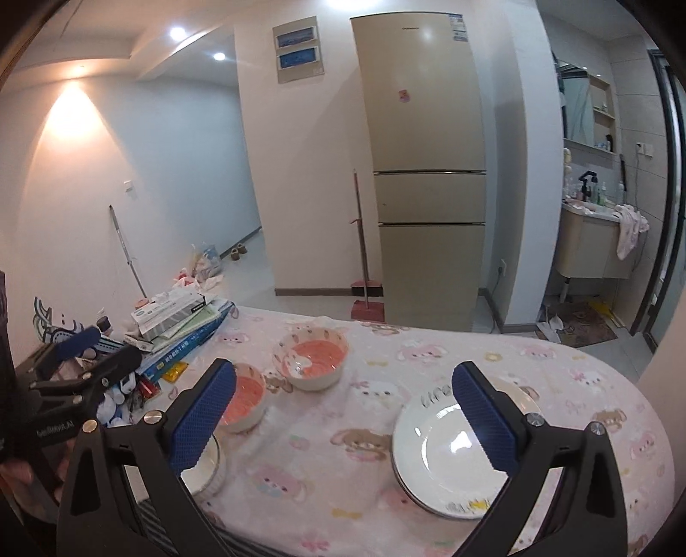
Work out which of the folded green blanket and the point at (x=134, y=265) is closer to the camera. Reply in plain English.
I don't see any folded green blanket in this image.

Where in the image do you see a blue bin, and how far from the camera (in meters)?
I don't see any blue bin in this image.

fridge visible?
Yes

